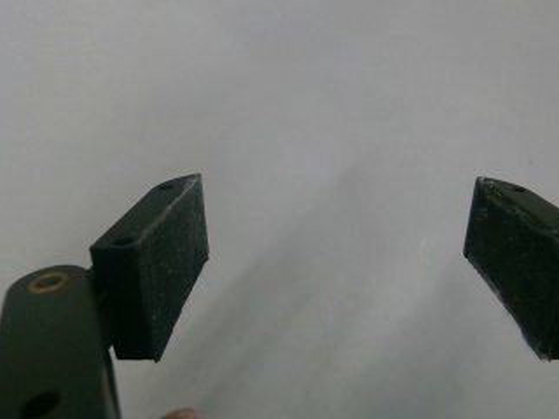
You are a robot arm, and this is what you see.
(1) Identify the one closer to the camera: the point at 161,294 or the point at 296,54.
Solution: the point at 161,294
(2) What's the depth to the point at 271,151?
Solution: 6.8 inches
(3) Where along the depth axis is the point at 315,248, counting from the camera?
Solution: 6.1 inches
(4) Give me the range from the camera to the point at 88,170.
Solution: 6.6 inches
